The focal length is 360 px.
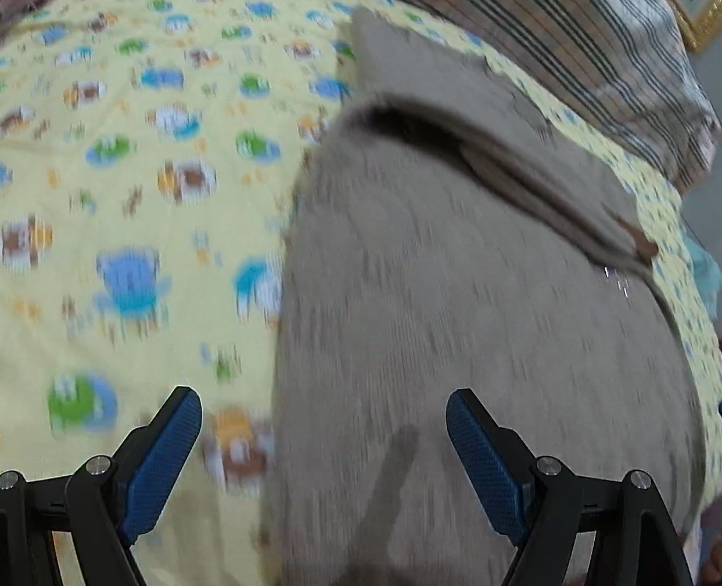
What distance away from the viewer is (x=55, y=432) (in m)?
0.090

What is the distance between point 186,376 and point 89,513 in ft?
0.284

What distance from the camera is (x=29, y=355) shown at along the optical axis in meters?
0.097

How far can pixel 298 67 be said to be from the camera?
263 millimetres

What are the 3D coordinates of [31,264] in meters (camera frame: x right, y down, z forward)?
(-0.152, -0.013, 0.112)

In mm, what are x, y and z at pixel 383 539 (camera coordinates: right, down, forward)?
(12, 103, 123)

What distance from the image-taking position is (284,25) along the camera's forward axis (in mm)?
283

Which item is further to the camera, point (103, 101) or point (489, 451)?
point (103, 101)

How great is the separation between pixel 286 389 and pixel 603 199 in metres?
0.427

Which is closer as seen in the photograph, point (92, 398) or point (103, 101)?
point (92, 398)

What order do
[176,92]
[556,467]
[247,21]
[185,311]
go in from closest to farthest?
[556,467]
[185,311]
[176,92]
[247,21]

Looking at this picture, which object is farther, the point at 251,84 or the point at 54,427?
the point at 251,84

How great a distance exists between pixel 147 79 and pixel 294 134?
0.127 m

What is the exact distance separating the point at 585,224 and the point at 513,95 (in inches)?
7.23

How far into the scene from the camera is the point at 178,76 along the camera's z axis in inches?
8.25

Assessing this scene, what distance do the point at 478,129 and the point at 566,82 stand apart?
1.404 feet

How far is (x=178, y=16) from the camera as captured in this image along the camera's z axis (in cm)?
23.9

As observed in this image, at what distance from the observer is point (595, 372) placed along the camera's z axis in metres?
0.246

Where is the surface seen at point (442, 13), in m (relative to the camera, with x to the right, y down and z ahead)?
(0.134, -0.409, 0.396)

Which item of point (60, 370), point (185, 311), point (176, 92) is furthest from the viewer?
point (176, 92)

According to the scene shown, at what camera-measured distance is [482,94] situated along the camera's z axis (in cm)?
33.7

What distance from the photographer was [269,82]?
9.58 inches

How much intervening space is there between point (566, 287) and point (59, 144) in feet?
1.283
